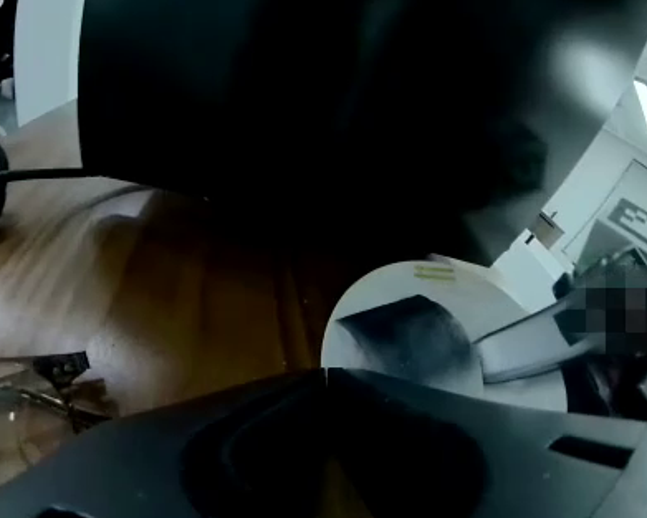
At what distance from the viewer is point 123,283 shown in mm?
151

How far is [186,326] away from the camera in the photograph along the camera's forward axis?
5.70 inches

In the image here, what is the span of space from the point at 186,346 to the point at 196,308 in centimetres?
2.7

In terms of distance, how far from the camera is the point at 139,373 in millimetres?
120

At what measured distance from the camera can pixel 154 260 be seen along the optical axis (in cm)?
17.1

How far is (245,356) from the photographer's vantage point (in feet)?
0.481

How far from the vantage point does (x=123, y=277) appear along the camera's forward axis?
154mm

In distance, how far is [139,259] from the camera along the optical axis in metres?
0.168

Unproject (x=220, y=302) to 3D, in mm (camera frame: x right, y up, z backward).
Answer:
(-70, -30, -164)

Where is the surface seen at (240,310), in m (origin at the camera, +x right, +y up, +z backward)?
(-0.057, -0.035, -0.165)

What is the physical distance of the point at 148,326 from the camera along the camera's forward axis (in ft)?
0.451

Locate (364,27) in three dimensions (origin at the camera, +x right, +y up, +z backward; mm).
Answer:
(24, 136, -112)

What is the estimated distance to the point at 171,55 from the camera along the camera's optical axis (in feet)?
0.352
